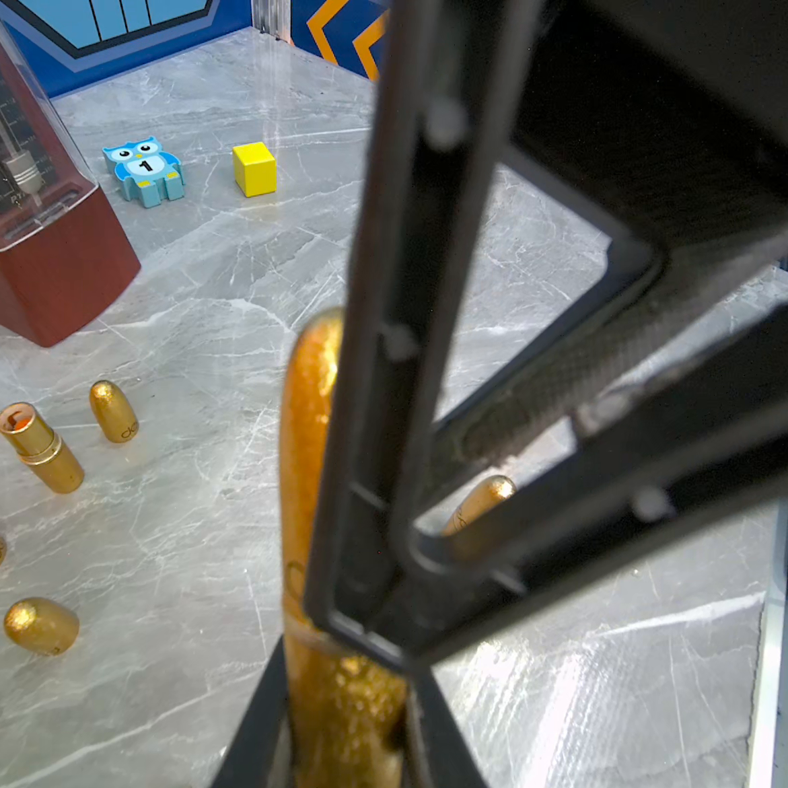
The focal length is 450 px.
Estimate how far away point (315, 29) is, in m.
0.667
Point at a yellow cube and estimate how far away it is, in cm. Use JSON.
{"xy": [252, 158], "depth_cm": 39.6}
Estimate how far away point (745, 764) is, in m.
0.214
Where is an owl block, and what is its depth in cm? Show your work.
Location: (149, 172)
Edges: (118, 180), (180, 164)
Apparent size = sqrt((180 - 118)**2 + (180 - 164)**2) = 64 px
True size ~ 5.2 cm
Depth = focal length * true size / apparent size = 450 * 5.2 / 64 = 36.6 cm
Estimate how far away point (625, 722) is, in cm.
21.7
